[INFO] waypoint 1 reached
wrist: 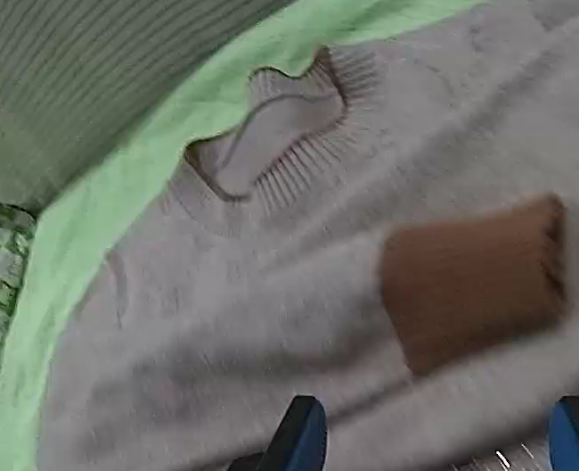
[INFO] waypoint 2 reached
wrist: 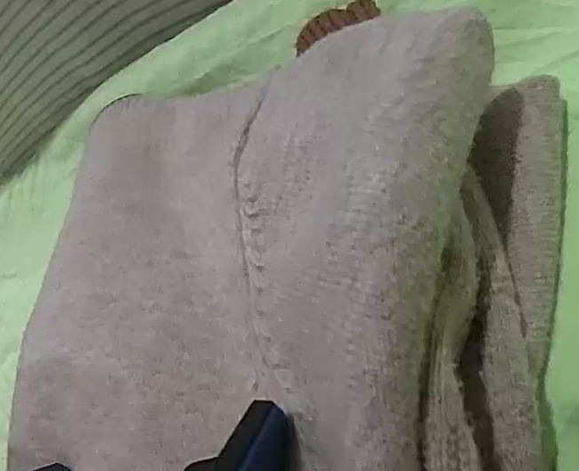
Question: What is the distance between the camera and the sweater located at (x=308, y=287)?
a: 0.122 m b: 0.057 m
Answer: a

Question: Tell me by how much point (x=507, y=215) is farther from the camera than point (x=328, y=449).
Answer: 0.022 m

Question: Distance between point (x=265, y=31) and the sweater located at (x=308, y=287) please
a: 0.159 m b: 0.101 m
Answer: a

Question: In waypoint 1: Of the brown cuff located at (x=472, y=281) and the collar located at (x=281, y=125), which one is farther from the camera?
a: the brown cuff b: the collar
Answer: b

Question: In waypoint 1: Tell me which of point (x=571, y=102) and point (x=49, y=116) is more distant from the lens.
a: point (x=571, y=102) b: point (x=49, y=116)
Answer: b

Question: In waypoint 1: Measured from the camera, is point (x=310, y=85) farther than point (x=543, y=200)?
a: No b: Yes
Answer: b

